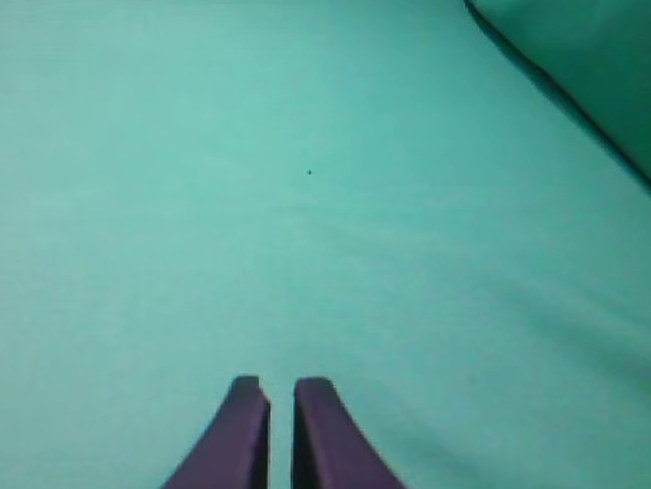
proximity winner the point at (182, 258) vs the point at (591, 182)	The point at (182, 258)
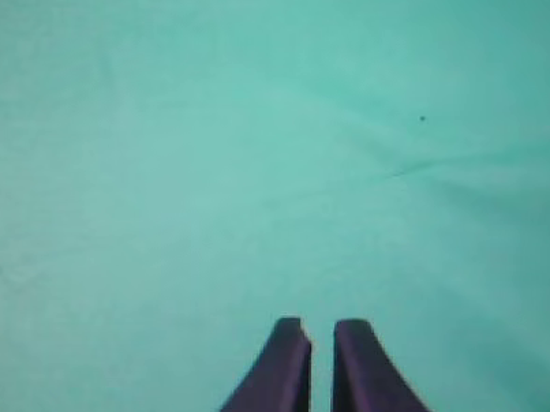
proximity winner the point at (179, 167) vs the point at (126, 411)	The point at (126, 411)
